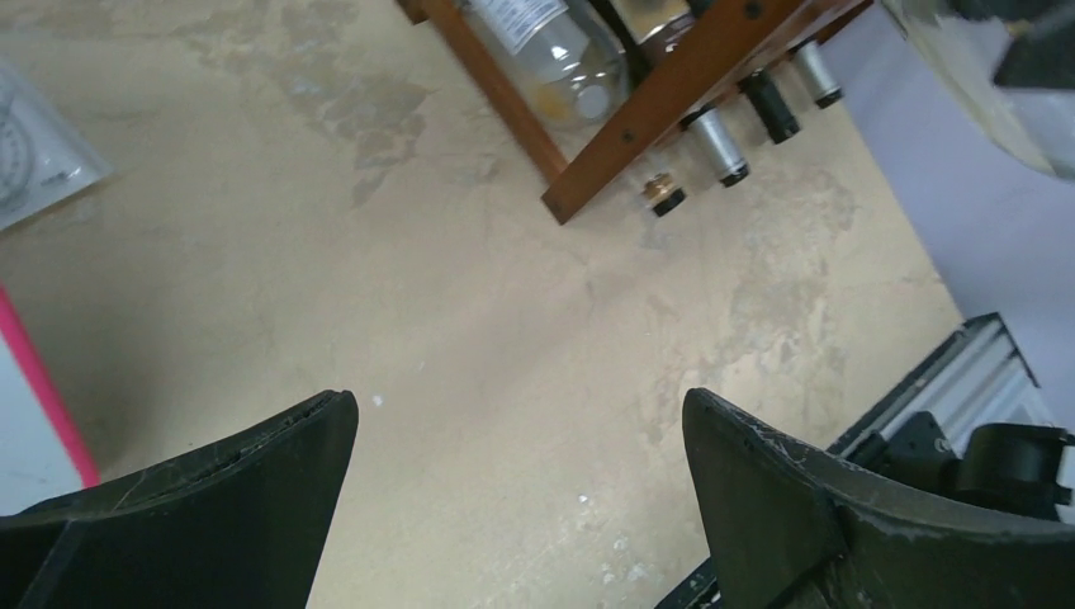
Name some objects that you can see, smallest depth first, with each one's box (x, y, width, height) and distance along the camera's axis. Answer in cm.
1. wooden wine rack: [397, 0, 469, 225], 25.8 cm
2. clear glass bottle: [468, 0, 157, 128], 41.7 cm
3. clear glass bottle: [624, 150, 63, 67], 43.0 cm
4. dark wine bottle: [686, 0, 114, 143], 53.5 cm
5. dark wine bottle: [792, 39, 51, 70], 57.5 cm

